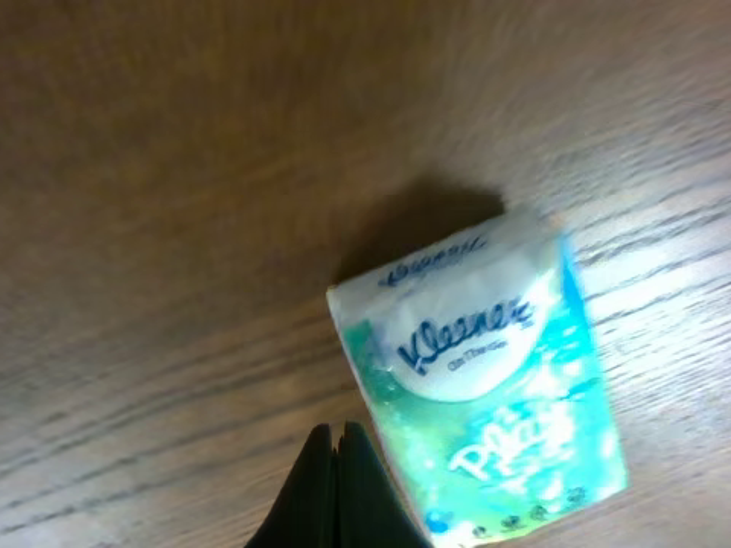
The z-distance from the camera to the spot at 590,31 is 0.117 m.
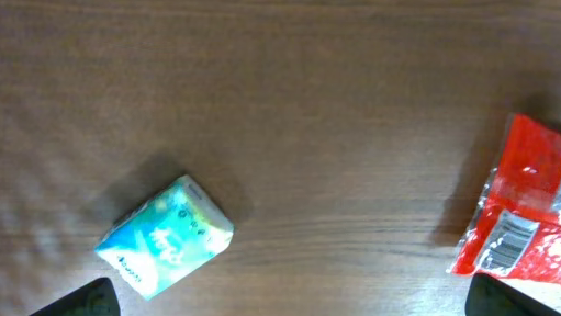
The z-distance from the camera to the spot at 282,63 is 0.218 m.
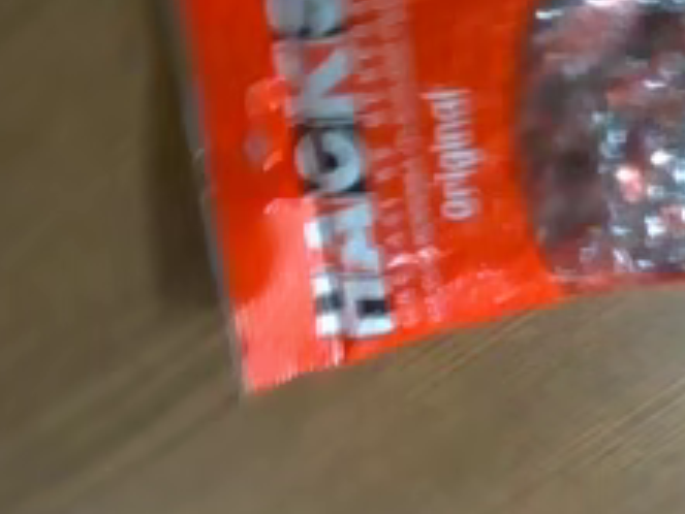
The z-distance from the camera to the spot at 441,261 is 0.240 m.
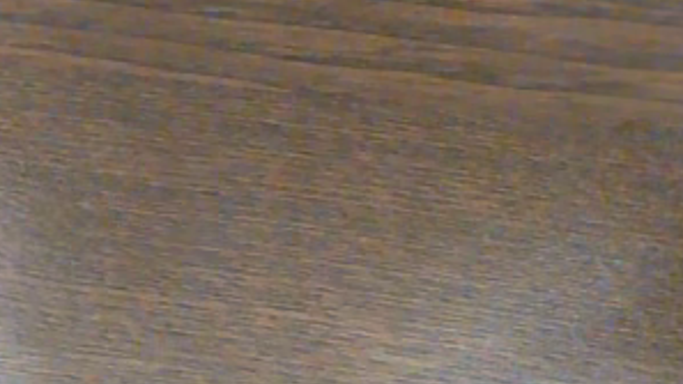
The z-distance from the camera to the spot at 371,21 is 0.156 m.
